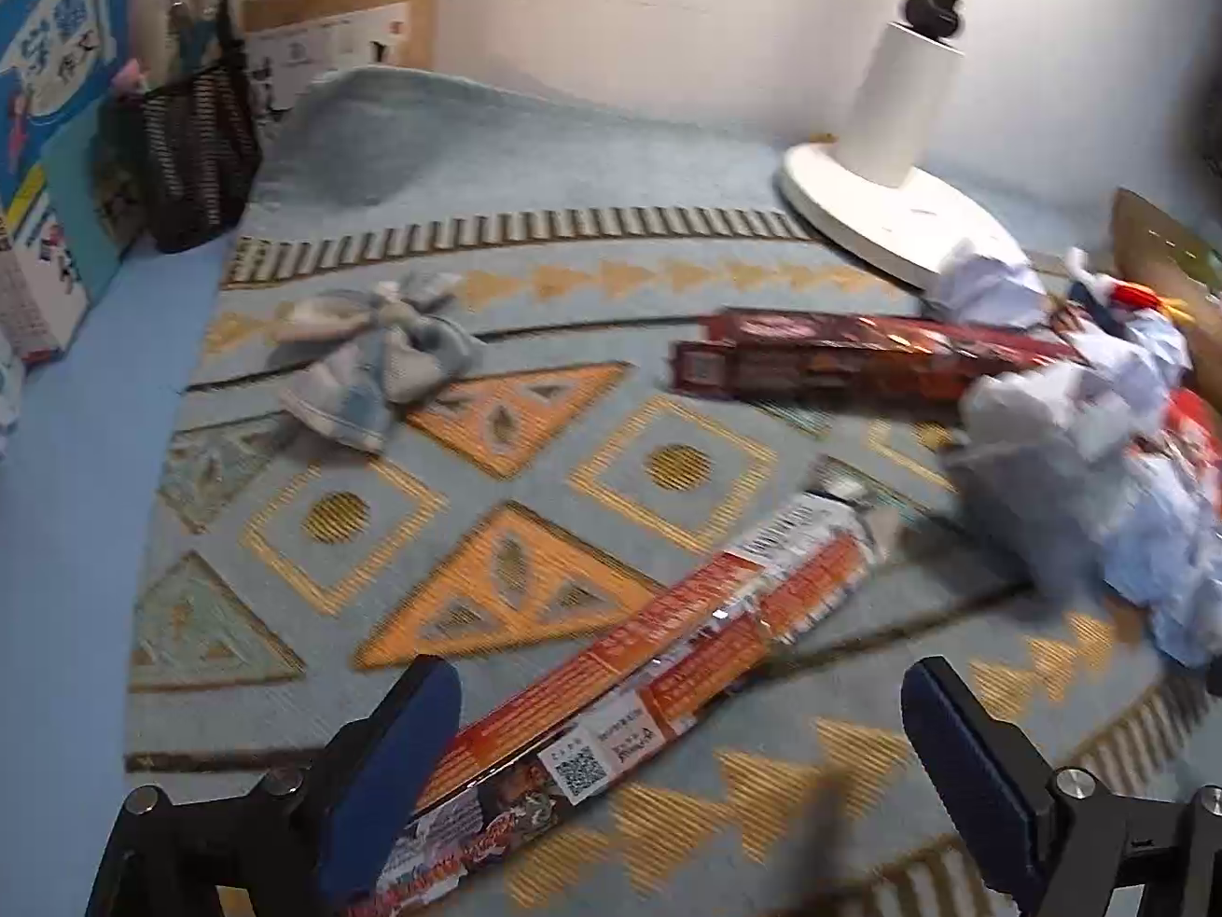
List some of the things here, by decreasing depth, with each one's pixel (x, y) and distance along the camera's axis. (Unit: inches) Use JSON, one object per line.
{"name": "crumpled white paper", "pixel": [971, 287], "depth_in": 8.3}
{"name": "crumpled white paper", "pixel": [1145, 366], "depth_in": 7.1}
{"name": "red snack wrapper", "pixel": [745, 353], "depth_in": 7.0}
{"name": "blue white bow", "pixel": [392, 352], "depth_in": 6.1}
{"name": "crumpled white paper", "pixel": [1040, 472], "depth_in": 5.5}

